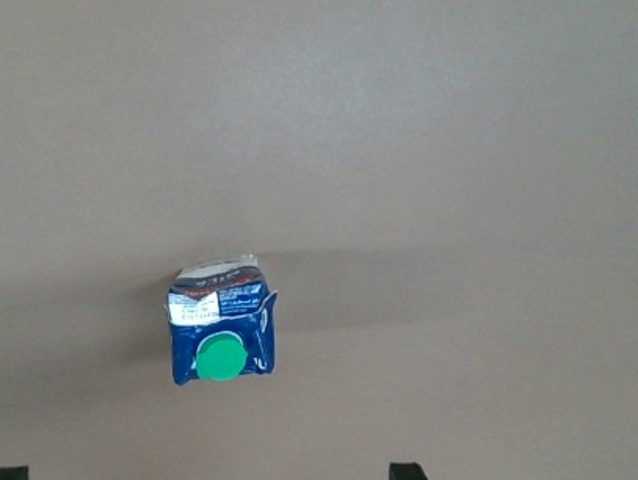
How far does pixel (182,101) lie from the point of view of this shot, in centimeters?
57
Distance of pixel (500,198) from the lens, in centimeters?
62
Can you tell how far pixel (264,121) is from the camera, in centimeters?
58
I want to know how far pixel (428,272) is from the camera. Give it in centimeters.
62
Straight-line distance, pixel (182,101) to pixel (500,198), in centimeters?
32
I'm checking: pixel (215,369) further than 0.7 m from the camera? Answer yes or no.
no
